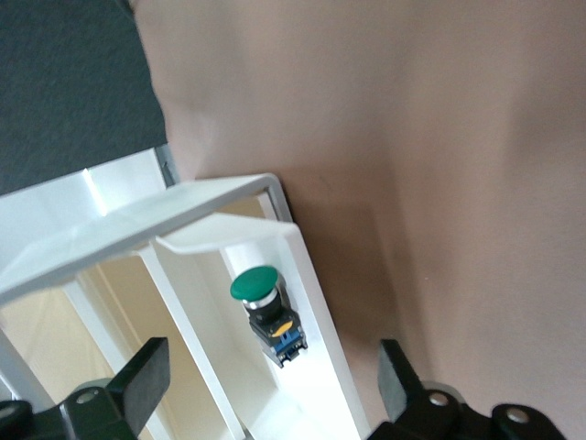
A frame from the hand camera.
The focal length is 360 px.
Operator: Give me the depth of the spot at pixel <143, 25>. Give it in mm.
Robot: 570
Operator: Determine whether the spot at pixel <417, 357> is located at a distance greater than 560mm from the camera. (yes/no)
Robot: no
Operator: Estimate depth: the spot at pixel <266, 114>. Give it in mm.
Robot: 362
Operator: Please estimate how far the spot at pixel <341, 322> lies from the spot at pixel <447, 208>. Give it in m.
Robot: 0.231
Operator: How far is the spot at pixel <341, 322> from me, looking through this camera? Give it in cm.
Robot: 41.3
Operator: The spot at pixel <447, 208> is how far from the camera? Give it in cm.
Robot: 22.3
